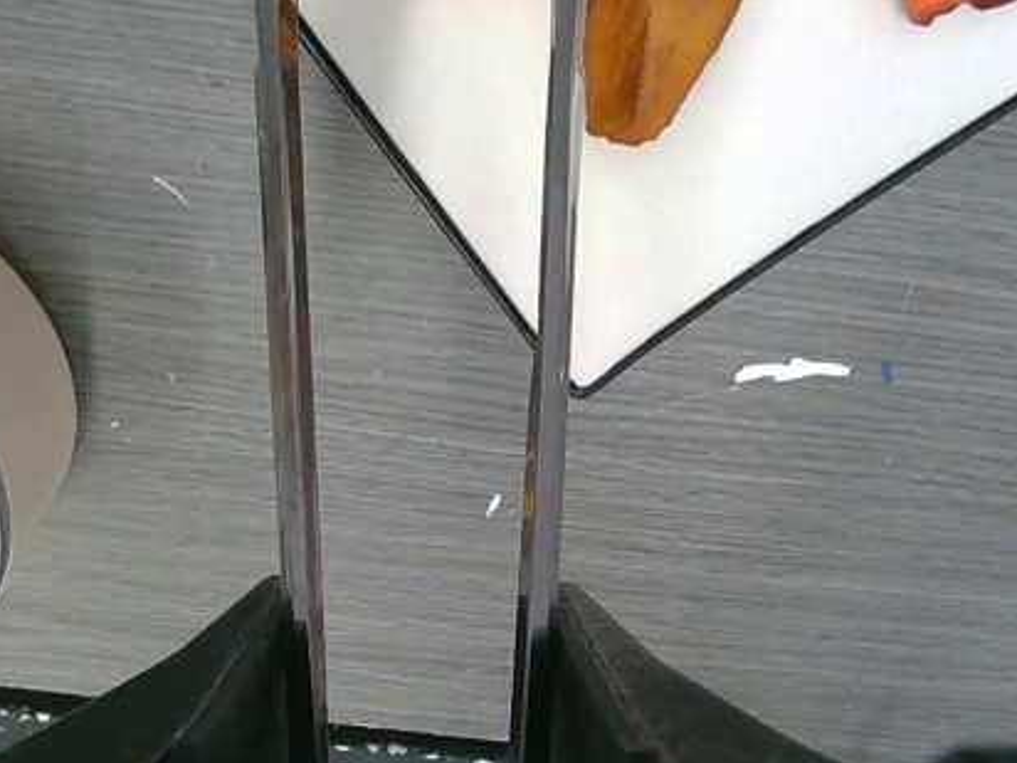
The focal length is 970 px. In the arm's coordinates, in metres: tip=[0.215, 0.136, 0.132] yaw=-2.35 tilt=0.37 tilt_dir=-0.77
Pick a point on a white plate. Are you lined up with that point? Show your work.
White plate: pixel (828, 95)
Spot straight below the gripper: (427, 326)
Offset right in the picture ≈ 0.089 m
Offset up in the picture ≈ 0.060 m
Picture right, in the arm's axes = (cos(yaw), sin(yaw)) = (cos(-2.35), sin(-2.35)) = (-0.703, -0.711)
Picture up, in the arm's axes = (-sin(yaw), cos(yaw)) = (0.711, -0.703)
Move = offset right × picture right + offset up × picture up = 0.089 × (-0.703, -0.711) + 0.060 × (0.711, -0.703) = (-0.020, -0.105) m
New position = tip + move = (0.215, 0.136) + (-0.020, -0.105) = (0.195, 0.031) m
Length of the move = √((-0.020)² + (-0.105)²) = 0.107 m
Lined up (within 0.02 m)? 0.107 ≥ 0.02, so no
